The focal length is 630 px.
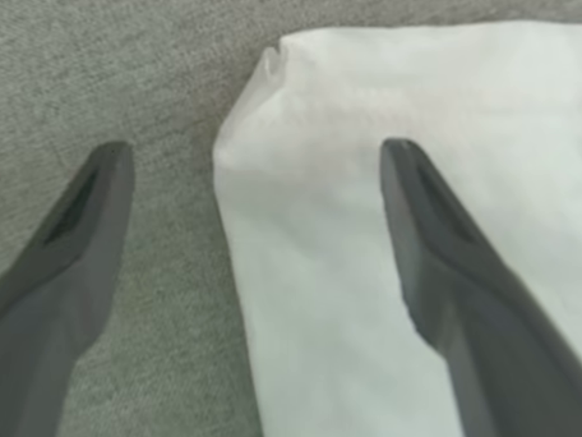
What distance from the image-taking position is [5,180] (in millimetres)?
127

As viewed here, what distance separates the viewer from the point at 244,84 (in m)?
0.13

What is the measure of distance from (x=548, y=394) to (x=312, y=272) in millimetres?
66

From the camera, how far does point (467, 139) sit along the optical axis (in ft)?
0.41

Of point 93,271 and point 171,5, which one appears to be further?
point 171,5

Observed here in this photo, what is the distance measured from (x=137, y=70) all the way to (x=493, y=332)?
86 mm

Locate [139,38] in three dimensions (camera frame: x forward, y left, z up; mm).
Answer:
(124, 31, 37)

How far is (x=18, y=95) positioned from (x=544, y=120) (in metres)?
0.11

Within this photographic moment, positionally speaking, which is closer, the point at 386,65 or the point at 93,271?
the point at 93,271

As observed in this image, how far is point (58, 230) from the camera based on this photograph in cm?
8.6

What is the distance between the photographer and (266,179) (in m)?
0.12

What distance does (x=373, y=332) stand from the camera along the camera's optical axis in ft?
0.43

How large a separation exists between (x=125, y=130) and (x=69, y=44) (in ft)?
0.07

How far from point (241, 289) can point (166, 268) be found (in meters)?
0.02

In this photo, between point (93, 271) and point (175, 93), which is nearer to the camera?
point (93, 271)

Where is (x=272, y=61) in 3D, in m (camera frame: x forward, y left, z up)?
(0.123, 0.003, 0.032)

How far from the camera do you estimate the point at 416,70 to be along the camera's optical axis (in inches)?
4.91

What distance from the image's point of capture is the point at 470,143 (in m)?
0.13

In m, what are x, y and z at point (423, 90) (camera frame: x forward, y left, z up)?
(0.125, -0.027, 0.026)

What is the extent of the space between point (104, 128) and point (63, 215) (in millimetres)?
43

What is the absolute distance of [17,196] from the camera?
5.02 inches
